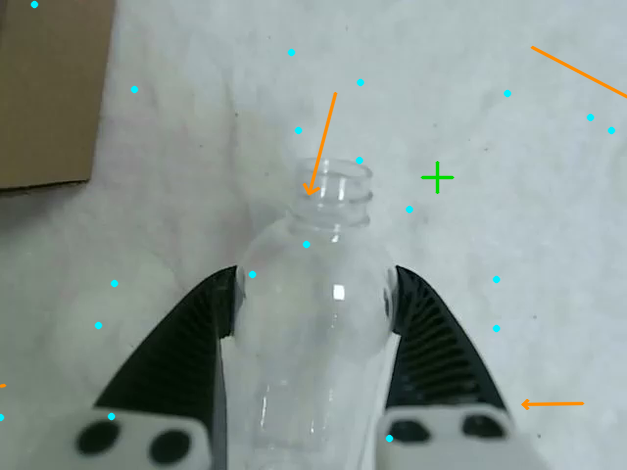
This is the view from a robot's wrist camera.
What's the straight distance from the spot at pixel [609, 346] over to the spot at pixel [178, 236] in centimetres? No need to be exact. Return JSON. {"estimate_cm": 16}
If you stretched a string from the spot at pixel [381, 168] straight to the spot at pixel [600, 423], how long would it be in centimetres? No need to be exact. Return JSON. {"estimate_cm": 12}
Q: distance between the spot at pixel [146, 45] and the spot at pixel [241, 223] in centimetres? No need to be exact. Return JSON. {"estimate_cm": 7}
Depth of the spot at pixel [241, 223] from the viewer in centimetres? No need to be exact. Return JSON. {"estimate_cm": 17}
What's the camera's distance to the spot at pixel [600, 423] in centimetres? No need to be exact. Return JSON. {"estimate_cm": 16}
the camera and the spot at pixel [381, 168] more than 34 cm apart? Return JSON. {"estimate": false}
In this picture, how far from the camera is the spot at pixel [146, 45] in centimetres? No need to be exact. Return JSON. {"estimate_cm": 16}
